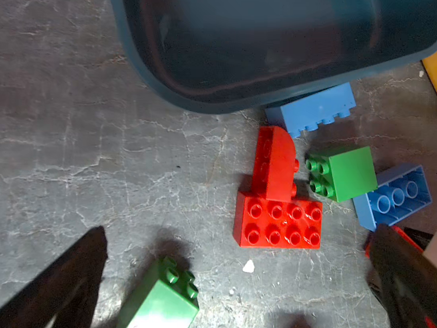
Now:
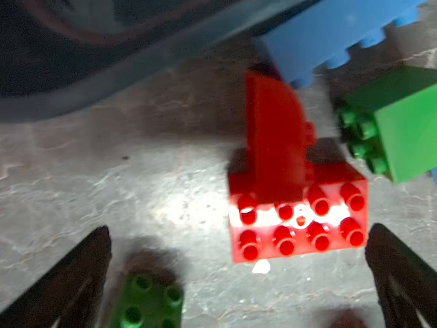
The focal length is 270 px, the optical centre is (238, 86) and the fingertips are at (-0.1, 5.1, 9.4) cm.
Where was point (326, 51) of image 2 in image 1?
[308, 121]
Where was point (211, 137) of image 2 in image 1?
[233, 164]
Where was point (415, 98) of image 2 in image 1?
[348, 154]
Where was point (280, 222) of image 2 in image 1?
[273, 220]
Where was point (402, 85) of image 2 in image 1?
[342, 149]
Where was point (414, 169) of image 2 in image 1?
[347, 195]
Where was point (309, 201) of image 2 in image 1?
[290, 208]
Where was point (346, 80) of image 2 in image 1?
[312, 145]
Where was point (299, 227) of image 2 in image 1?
[283, 225]
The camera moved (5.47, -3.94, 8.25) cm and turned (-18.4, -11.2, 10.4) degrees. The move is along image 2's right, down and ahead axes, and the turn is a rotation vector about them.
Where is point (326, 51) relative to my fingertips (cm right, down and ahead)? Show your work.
Match in image 1: (308, 121)
Lens distortion: small
Without the rotation = (308, 121) rotated by (18.4, 11.2, -10.4) degrees = (368, 13)
Parallax in x = 368 - 326 = 42 px
Pixels from centre = 368 - 238 = 130 px
Depth = (focal length * move right - pixels from centre * move ahead) / parallax = (270 * 5.47 - 130 * 8.25) / 42 = (1476.9 - 1072.5) / 42 = 404.4 / 42 = 9.6 cm
Right of the camera = (x - centre x) * depth / focal length = (326 - 238) * 9.6 / 270 = 3.1 cm
Down from the camera = (y - centre y) * depth / focal length = (51 - 86) * 9.6 / 270 = -1.2 cm
From the fingertips = (right, down, depth) - fingertips = (3.1, -1.2, 9.6) - (-0.1, 5.1, 9.4) = (3.2, -6.3, 0.2) cm
Between the fingers? no
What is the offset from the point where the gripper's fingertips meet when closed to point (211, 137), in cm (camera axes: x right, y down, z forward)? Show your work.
Match in image 1: (233, 164)
Lens distortion: small
Without the rotation = (233, 164) rotated by (18.4, 11.2, -10.4) degrees = (292, 71)
Parallax in x = 292 - 211 = 81 px
Pixels from centre = 292 - 238 = 54 px
Depth = (focal length * move right - pixels from centre * move ahead) / parallax = (270 * 5.47 - 54 * 8.25) / 81 = (1476.9 - 445.5) / 81 = 1031.4 / 81 = 12.7 cm
Right of the camera: about -1.3 cm
Down from the camera: about 2.2 cm
From the fingertips = (right, down, depth) - fingertips = (-1.3, 2.2, 12.7) - (-0.1, 5.1, 9.4) = (-1.2, -2.9, 3.3) cm
Between the fingers? no
